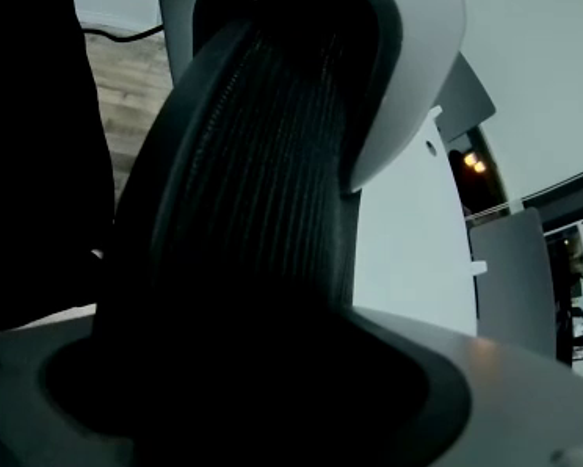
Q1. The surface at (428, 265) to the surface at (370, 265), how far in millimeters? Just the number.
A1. 228

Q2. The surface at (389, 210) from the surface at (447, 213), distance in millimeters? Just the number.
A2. 312

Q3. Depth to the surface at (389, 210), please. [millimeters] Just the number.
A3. 601

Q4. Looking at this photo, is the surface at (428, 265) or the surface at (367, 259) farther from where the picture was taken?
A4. surface at (428, 265)

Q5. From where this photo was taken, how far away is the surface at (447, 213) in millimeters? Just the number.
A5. 747

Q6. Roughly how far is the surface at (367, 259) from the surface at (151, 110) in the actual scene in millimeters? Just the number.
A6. 1324

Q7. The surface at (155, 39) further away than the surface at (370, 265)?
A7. yes

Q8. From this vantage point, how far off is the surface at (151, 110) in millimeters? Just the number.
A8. 1061

